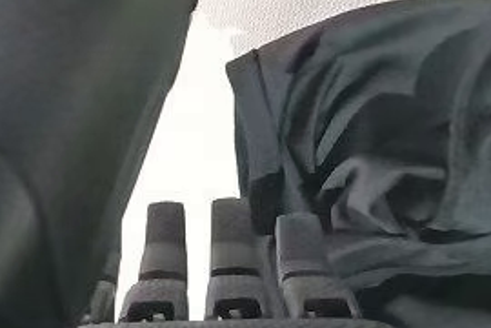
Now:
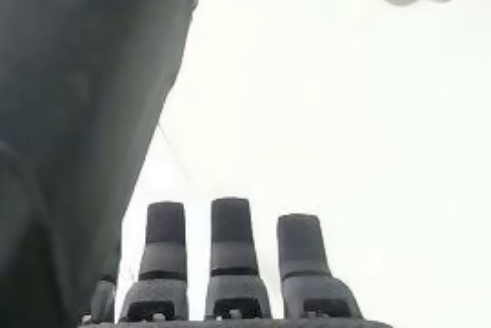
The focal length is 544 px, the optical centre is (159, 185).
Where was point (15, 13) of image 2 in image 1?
on the gripper
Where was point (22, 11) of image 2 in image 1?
on the gripper
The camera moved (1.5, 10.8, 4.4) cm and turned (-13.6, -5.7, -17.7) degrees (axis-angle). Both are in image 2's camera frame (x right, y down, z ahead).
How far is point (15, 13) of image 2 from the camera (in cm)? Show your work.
In image 1: it moves with the camera, so can't triangulate
Depth ≈ 6.0 cm
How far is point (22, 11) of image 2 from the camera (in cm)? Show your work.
In image 1: it moves with the camera, so can't triangulate
Depth ≈ 6.0 cm
